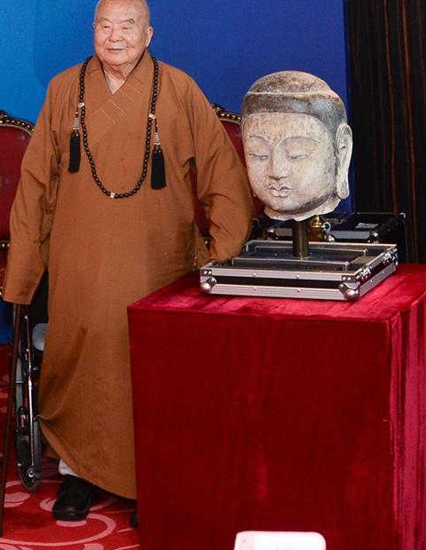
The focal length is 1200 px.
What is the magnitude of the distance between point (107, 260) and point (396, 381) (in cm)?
99

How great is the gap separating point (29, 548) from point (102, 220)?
0.95 meters

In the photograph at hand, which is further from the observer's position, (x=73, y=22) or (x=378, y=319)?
(x=73, y=22)

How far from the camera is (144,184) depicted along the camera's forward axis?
11.3 feet

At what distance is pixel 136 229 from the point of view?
3.47m

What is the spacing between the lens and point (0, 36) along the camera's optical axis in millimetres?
5281

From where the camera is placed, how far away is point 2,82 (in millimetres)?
5312

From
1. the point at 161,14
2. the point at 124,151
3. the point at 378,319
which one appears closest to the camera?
the point at 378,319

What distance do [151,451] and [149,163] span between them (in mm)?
836

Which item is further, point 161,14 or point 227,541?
point 161,14

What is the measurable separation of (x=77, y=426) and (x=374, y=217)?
4.26ft

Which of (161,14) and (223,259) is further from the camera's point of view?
(161,14)

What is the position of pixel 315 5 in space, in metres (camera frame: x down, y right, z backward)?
(-1.10, 0.42, -4.95)

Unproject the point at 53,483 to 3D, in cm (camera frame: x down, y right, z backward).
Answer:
(67, -51, -384)

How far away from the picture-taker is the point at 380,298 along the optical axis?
3.08 metres

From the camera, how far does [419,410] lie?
3076mm

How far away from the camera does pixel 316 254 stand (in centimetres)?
332

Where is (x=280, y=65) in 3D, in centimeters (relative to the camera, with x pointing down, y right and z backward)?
(-87, 28, -502)

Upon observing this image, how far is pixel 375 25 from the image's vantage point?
4.81 metres

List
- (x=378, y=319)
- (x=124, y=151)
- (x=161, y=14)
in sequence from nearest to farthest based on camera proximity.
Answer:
(x=378, y=319)
(x=124, y=151)
(x=161, y=14)

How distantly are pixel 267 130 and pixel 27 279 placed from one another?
3.15ft

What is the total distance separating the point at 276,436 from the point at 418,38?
230 cm

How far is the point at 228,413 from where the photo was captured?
3045mm
